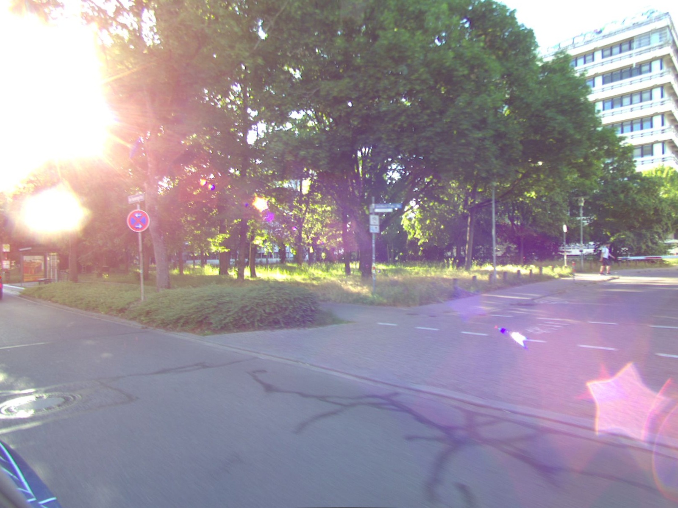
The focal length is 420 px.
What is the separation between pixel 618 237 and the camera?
31.1m

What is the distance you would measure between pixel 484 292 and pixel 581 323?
6.39 metres

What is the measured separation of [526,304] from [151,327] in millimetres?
9794

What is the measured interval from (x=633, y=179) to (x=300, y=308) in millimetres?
34533

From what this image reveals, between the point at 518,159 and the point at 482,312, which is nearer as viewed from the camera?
the point at 482,312

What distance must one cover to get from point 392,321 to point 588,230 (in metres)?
28.6

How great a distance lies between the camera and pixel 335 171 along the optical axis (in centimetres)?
1351

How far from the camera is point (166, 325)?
389 inches

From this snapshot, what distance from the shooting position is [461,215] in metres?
31.2

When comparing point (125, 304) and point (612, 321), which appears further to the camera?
point (125, 304)

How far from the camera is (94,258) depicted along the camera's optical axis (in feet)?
117

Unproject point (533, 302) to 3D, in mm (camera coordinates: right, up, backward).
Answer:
(5535, -1337, -11895)

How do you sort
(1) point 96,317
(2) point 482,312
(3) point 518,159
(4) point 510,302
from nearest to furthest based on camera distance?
(2) point 482,312 < (4) point 510,302 < (1) point 96,317 < (3) point 518,159

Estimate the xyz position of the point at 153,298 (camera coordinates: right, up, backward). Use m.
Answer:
(-5.08, -1.19, -11.69)

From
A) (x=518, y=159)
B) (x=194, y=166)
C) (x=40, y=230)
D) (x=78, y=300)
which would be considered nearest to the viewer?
(x=78, y=300)

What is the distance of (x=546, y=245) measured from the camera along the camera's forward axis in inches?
1525

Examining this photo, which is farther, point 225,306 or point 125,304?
point 125,304

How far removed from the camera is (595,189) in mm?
31514

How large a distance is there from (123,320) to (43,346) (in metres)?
3.36

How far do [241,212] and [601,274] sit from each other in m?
18.9

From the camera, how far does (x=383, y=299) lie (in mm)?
12460

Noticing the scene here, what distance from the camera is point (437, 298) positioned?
12.4 m

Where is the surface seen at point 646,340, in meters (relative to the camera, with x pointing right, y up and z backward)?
(4.81, -1.31, -6.51)
